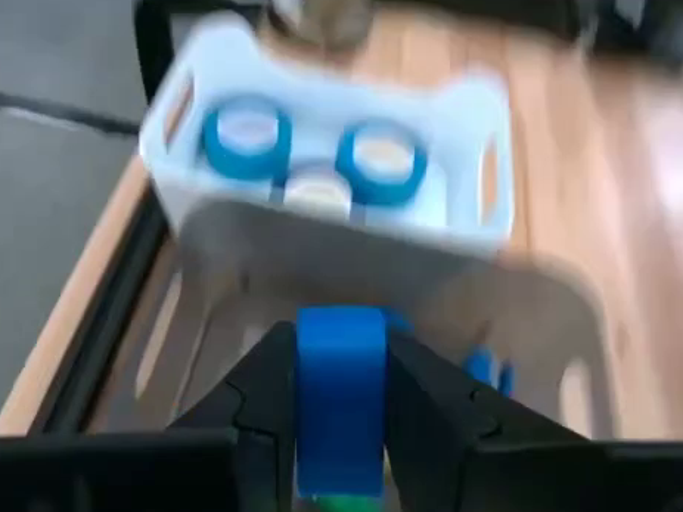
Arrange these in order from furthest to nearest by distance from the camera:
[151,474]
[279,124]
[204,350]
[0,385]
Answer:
[0,385]
[279,124]
[204,350]
[151,474]

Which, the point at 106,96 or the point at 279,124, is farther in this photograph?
the point at 106,96

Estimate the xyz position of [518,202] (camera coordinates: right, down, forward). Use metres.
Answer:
(0.138, -0.042, 0.388)

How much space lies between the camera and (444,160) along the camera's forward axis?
34.8 centimetres

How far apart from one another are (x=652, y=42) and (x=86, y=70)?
5.258ft

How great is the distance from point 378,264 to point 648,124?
37.6 cm

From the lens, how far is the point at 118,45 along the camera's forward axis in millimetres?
1618

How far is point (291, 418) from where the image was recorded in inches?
3.19

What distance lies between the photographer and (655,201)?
1.372 feet

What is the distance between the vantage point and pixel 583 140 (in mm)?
445

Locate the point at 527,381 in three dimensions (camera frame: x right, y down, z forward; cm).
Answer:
(11.3, 7.7, 30.2)

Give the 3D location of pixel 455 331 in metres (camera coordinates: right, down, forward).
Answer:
(0.071, 0.048, 0.311)

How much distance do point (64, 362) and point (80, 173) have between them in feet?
4.08

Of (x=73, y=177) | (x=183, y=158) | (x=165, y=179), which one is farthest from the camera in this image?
(x=73, y=177)

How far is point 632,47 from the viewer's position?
1.618 feet

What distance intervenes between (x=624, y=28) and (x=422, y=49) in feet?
0.65

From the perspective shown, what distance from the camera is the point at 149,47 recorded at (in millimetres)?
405

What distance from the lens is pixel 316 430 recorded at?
9.0 centimetres

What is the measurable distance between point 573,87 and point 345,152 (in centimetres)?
28.6

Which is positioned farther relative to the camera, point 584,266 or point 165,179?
point 584,266

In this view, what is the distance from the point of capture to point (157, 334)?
27.0 centimetres

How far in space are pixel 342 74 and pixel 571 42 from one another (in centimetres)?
25.2

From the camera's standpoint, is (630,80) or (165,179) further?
(630,80)
